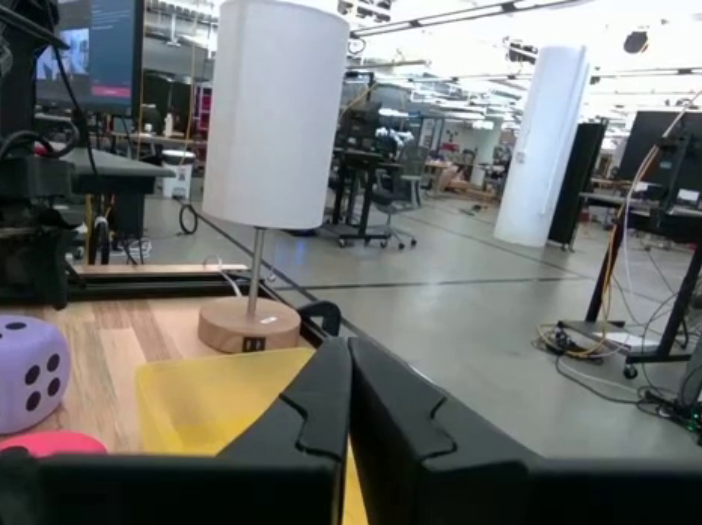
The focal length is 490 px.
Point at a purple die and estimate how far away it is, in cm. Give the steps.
Location: (3, 367)
Edge pixels: (1, 316), (1, 433)
Size in pixels = 433 - 316 = 117 px
Actual size ≈ 10.4 cm
Distance from the camera = focal length × actual size / size in pixels = 490 × 10.4 / 117 = 43.6 cm
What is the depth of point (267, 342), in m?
0.63
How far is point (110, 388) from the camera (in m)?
0.51
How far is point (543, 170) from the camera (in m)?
5.08
